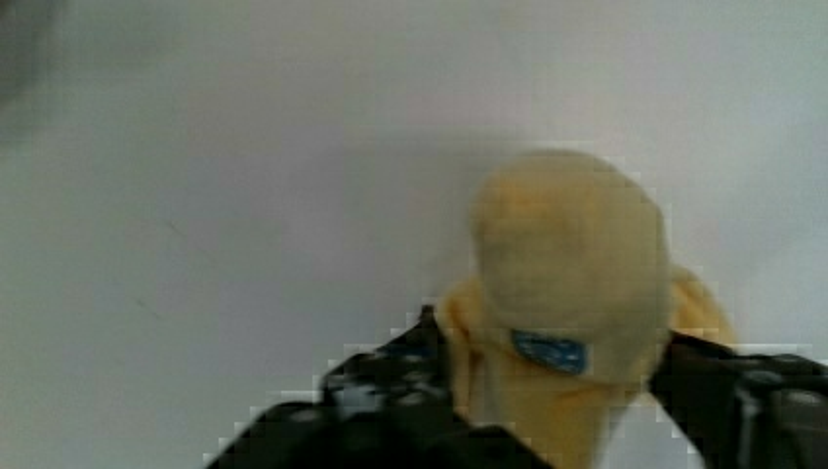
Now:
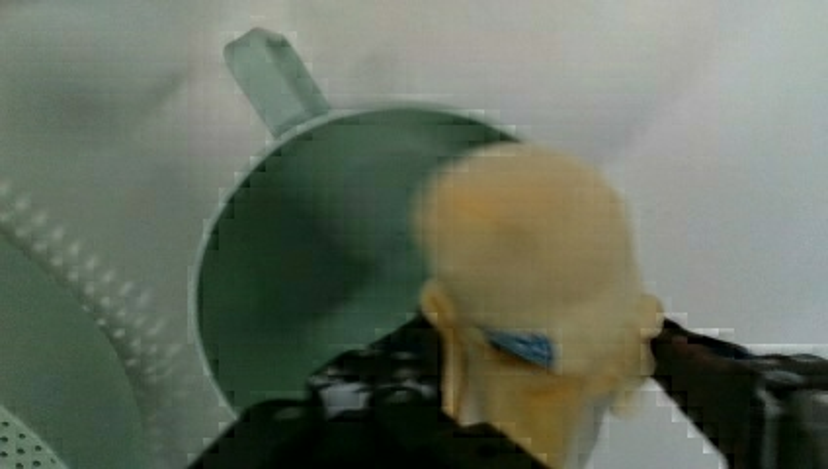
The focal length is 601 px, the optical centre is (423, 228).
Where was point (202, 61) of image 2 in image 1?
out of view
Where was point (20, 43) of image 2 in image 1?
out of view
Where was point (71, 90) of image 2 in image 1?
out of view
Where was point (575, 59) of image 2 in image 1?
out of view
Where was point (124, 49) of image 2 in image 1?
out of view
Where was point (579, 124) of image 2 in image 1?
out of view
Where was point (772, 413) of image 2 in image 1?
on the gripper
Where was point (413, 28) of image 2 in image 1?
out of view
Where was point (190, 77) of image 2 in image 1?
out of view
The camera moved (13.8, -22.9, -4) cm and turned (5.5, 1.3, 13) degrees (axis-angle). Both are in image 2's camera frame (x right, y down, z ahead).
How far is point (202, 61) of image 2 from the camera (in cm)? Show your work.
In image 1: out of view, so can't triangulate
Estimated depth ≈ 28.0 cm
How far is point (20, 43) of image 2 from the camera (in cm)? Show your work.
In image 1: out of view, so can't triangulate
Estimated depth ≈ 28.1 cm
